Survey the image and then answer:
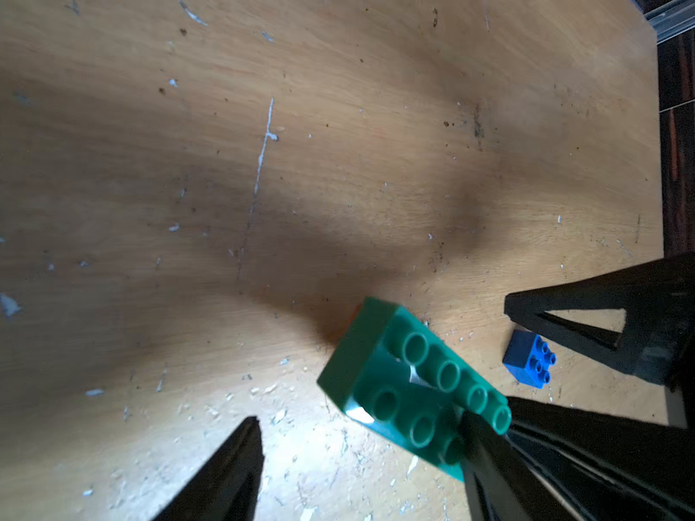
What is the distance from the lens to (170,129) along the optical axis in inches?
4.83

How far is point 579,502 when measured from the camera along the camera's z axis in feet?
0.32

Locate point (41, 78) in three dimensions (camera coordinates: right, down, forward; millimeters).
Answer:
(-105, -58, 104)

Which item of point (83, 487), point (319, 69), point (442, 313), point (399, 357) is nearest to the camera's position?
point (399, 357)

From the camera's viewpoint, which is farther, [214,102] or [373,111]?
[373,111]

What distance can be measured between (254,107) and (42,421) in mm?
139

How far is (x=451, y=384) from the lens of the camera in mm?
87

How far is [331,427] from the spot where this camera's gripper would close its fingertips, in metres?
0.07

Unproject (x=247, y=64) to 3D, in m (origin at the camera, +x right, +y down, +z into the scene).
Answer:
(-0.046, -0.086, 0.138)

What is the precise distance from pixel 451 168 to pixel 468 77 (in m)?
0.07

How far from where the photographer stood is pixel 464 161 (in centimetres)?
21.7

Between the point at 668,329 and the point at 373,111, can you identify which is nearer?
the point at 668,329

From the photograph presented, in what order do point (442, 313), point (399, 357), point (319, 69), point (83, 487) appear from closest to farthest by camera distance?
1. point (399, 357)
2. point (83, 487)
3. point (319, 69)
4. point (442, 313)

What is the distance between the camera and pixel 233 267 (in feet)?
0.44

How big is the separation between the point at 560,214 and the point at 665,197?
0.41 meters

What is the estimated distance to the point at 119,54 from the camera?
0.376 feet

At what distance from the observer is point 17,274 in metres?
0.10

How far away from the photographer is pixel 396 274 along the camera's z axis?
182 mm

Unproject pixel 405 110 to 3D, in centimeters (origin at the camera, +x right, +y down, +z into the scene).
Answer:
(3.8, -9.0, 18.8)

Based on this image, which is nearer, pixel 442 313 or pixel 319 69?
pixel 319 69

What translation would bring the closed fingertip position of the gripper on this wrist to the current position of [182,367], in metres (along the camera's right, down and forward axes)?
(-0.071, -0.010, 0.028)

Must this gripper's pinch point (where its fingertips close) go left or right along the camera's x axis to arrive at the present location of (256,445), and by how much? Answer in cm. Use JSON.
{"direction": "left", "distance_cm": 3.1}

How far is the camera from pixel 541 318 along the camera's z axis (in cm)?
16.4

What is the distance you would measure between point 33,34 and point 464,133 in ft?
0.74

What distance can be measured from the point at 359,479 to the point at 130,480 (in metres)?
0.11

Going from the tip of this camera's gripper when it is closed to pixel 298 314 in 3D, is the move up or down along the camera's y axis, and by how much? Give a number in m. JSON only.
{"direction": "up", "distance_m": 0.025}

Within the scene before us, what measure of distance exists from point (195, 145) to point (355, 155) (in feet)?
0.27
